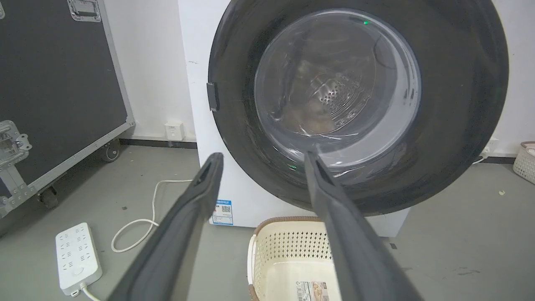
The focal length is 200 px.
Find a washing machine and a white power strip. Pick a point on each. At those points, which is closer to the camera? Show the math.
Washing machine: pixel (363, 82), depth ≈ 46.1 cm
White power strip: pixel (78, 264), depth ≈ 55.7 cm
Comparison: 46.1 < 55.7
Closer to the camera: washing machine
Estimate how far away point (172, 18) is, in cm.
90.9
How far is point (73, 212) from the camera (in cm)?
77.1
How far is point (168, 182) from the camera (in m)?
0.942
